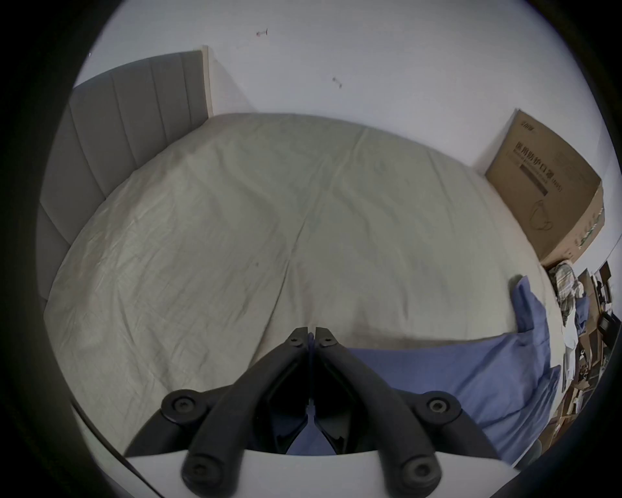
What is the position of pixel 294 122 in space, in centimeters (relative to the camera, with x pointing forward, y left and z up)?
(56.4, 6.0, 46.2)

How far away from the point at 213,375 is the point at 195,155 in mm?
484

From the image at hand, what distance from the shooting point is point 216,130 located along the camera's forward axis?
500 mm

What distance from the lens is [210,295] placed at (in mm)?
183

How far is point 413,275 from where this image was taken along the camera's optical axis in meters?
0.23

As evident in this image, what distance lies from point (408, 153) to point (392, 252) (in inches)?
18.67

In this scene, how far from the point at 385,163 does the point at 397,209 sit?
0.19m

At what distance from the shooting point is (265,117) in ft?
1.97

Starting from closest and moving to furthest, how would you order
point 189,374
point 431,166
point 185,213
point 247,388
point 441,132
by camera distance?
point 247,388
point 189,374
point 185,213
point 431,166
point 441,132

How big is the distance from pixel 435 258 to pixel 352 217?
15.2 cm

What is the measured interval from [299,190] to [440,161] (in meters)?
0.63

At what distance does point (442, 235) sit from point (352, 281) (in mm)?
218

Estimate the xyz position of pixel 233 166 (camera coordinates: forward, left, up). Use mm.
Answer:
(340, 164, 176)

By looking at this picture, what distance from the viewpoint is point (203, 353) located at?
0.14 meters

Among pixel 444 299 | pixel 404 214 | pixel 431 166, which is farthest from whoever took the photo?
pixel 431 166

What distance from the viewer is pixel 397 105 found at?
1.850ft

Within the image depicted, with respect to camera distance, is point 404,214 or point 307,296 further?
point 404,214

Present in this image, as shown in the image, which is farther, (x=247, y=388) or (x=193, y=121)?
(x=193, y=121)

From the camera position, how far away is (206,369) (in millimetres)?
137

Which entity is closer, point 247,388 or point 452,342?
point 247,388

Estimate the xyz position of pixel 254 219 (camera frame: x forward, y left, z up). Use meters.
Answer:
(0.254, 0.082, 0.043)

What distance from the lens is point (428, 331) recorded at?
7.18 inches

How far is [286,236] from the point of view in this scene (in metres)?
0.24
